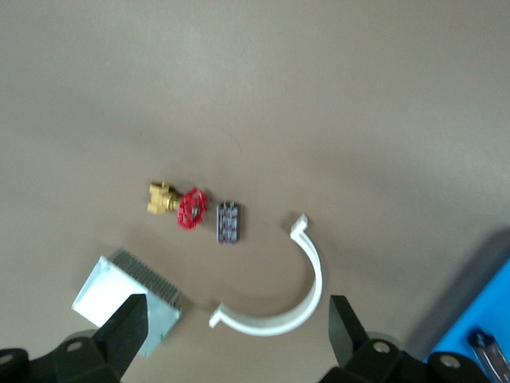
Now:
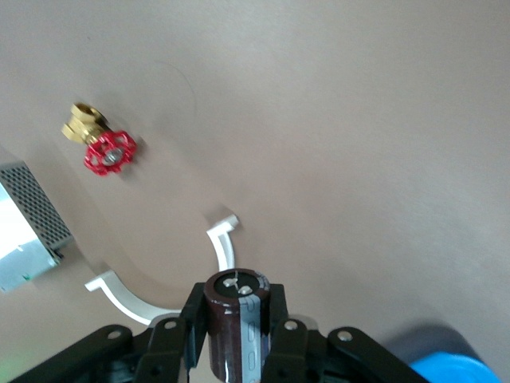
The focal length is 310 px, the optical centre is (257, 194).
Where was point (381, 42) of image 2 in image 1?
[357, 40]
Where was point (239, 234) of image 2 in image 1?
[312, 228]
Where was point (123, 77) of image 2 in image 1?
[176, 150]
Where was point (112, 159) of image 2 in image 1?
[195, 212]
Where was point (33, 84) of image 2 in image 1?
[110, 185]
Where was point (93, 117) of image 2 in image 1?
[167, 188]
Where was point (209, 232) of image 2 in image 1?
[291, 235]
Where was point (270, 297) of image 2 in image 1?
on the gripper
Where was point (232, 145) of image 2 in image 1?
[278, 162]
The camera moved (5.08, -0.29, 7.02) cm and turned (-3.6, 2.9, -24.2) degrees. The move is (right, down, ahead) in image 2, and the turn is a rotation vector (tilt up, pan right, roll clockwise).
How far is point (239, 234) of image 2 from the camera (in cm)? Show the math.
In image 1: (312, 228)
Lens distortion: small
Without the rotation = (312, 228) rotated by (3.6, -2.9, 24.2) degrees = (282, 225)
Shift in x = 282 - 239 = 43 px
Pixels from centre = 282 - 257 = 25 px
Depth = (focal length · move right - pixels from centre · move ahead) / shift = (310 · 5.08 - 25 · 7.02) / 43 = (1574.8 - 175.5) / 43 = 1399.3 / 43 = 32.5 cm
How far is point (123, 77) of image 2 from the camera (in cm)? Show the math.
In image 1: (176, 150)
Lens distortion: small
Without the rotation = (176, 150) rotated by (3.6, -2.9, 24.2) degrees = (188, 96)
Shift in x = 188 - 123 = 65 px
Pixels from centre = 188 - 257 = -69 px
Depth = (focal length · move right - pixels from centre · move ahead) / shift = (310 · 5.08 - (-69) · 7.02) / 65 = (1574.8 - (-484.38)) / 65 = 2059.18 / 65 = 31.7 cm
